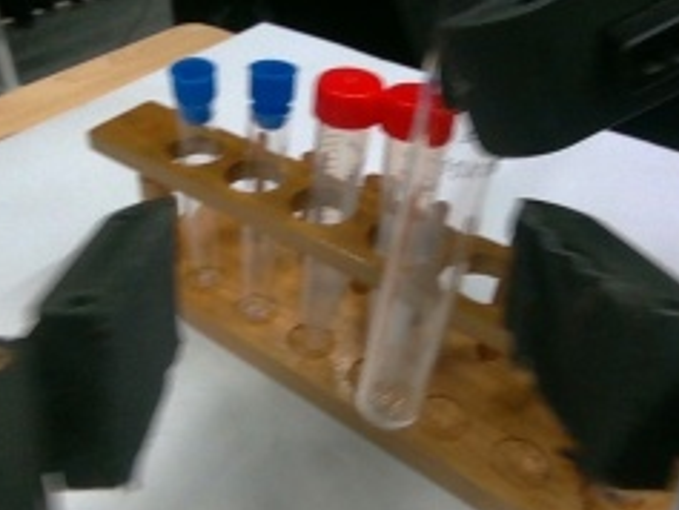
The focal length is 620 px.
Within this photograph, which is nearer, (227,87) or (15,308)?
(15,308)

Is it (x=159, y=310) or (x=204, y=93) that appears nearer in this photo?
(x=159, y=310)

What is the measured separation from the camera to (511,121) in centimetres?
8.9

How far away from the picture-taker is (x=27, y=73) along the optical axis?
179.5cm

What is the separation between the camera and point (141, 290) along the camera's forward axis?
80 millimetres

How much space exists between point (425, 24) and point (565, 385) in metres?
0.059

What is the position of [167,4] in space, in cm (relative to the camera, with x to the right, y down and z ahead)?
(-65.3, -95.0, 226.6)

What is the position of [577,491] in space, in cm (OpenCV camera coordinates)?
(7.8, 7.9, 21.8)

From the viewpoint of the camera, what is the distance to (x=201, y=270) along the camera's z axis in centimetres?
28.5

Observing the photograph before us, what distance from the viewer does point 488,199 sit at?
366 mm

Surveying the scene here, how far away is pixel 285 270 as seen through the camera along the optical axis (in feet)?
0.952

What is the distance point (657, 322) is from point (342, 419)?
18.8cm

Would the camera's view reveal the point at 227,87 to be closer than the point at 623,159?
No

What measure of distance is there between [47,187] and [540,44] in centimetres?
33.9

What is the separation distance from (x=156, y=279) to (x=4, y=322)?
0.231 meters

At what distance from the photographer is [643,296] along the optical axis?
0.074m

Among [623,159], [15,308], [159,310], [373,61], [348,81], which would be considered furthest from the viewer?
[373,61]

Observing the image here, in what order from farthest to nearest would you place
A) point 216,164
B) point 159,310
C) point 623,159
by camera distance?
point 623,159, point 216,164, point 159,310

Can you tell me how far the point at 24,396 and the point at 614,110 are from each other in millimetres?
85

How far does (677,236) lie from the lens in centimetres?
35.0

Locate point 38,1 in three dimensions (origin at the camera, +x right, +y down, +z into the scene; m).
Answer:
(-1.069, -0.901, 2.080)

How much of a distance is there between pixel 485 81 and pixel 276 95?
127 mm

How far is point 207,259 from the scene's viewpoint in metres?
0.278
